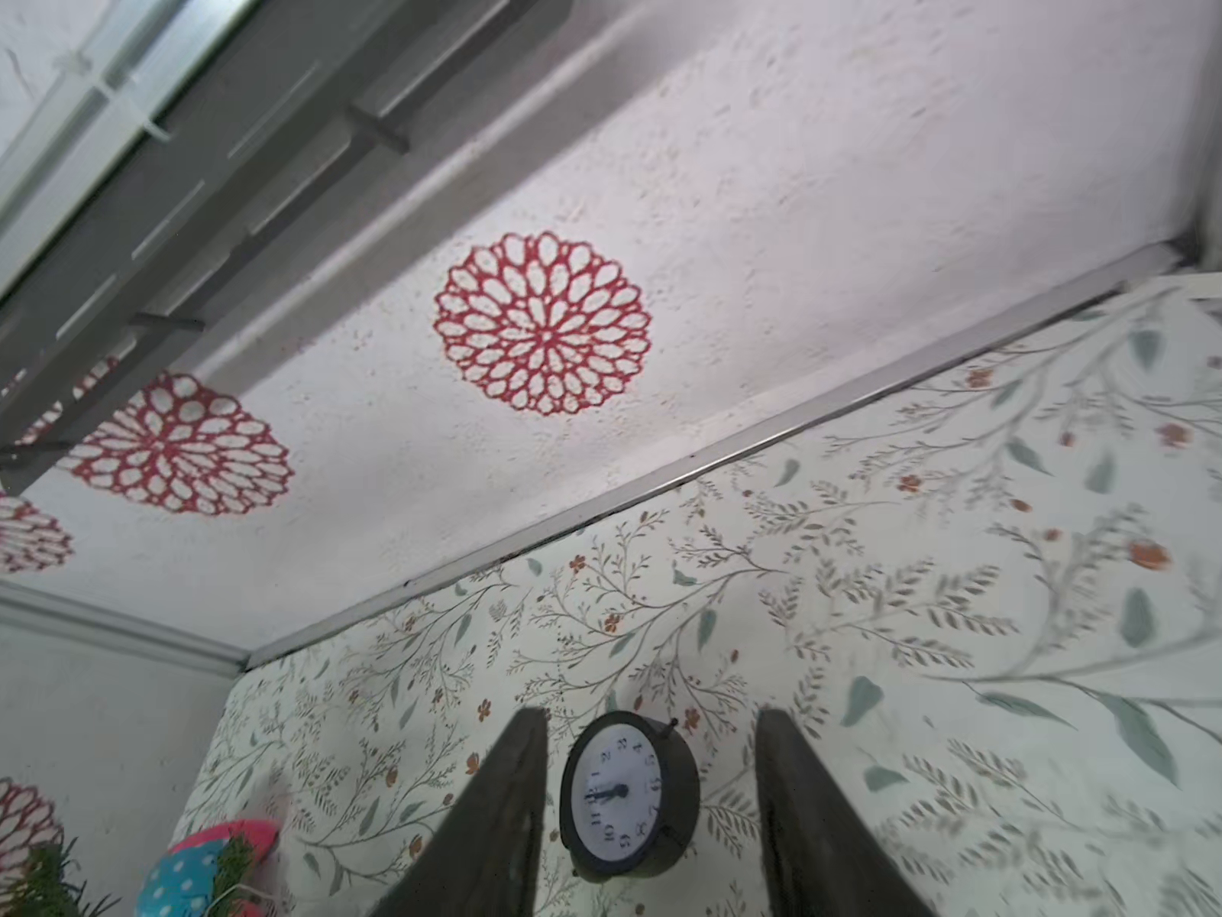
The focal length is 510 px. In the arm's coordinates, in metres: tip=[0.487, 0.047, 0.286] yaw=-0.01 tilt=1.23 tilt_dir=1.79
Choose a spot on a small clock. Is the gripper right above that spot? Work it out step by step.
Small clock: pixel (628, 785)
Going straight down, the gripper lands at: (919, 855)
Gap right in the picture ≈ -0.162 m
Gap up in the picture ≈ 0.036 m
Picture right, in the arm's axes = (cos(yaw), sin(yaw)) = (cos(-0.01), sin(-0.01)) = (1.000, -0.010)
Picture up, in the arm's axes = (-sin(yaw), cos(yaw)) = (0.010, 1.000)
Move = gap right × picture right + gap up × picture up = -0.162 × (1.000, -0.010) + 0.036 × (0.010, 1.000) = (-0.162, 0.038) m
Target = tip + move = (0.487, 0.047) + (-0.162, 0.038) = (0.325, 0.085) m
Distance to move = √((-0.162)² + 0.038²) = 0.166 m
Lined up (within 0.02 m)? 0.166 ≥ 0.02, so no
